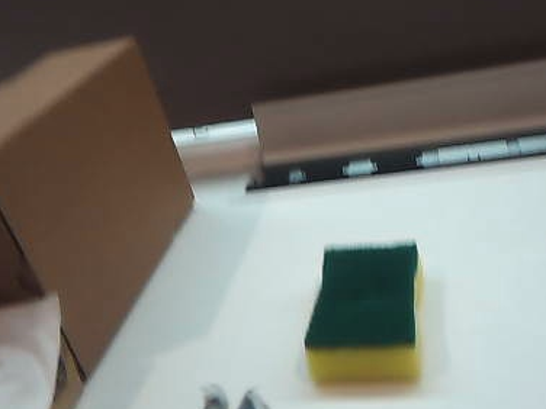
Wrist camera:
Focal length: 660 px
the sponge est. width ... 7 centimetres
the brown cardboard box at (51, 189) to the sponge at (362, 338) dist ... 23 centimetres
